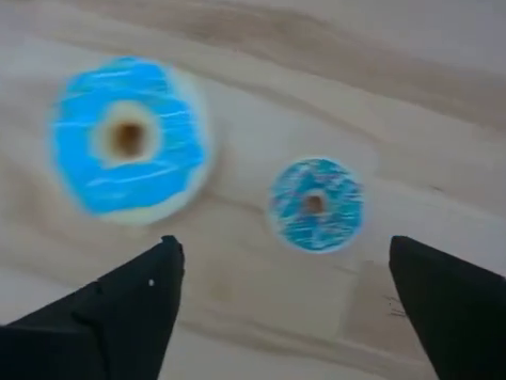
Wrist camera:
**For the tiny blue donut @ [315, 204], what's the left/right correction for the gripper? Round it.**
Right: 2 cm

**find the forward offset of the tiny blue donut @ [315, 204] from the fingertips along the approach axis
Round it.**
About 6 cm

